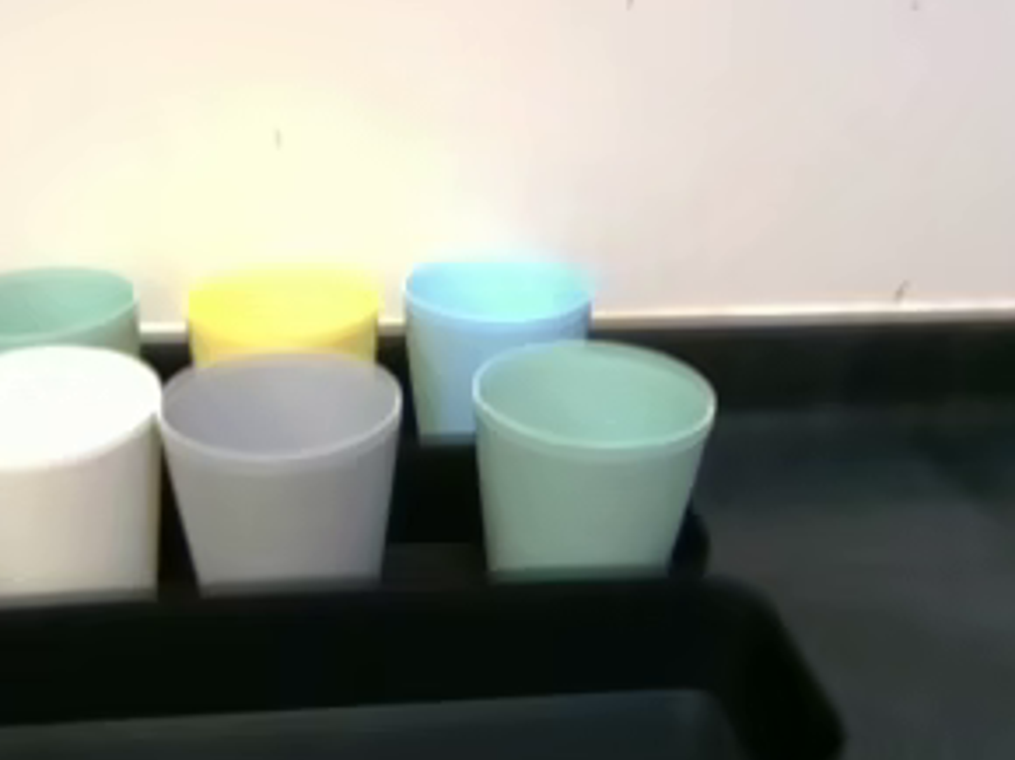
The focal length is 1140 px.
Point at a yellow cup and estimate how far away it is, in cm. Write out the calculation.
Location: (320, 320)
Edge pixels: (190, 316), (375, 312)
Apparent span = √((375 − 190)² + (316 − 312)²) = 185 px
Actual span ≈ 7.0 cm
Depth = focal length × actual span ÷ apparent span = 1140 × 7.0 ÷ 185 = 43.1 cm
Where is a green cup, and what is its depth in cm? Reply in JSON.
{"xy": [593, 408], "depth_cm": 38.7}
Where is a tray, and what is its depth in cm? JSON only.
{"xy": [523, 737], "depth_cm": 35.0}
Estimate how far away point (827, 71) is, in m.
0.472
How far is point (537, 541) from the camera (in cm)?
35.3
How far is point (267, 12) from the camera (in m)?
0.438
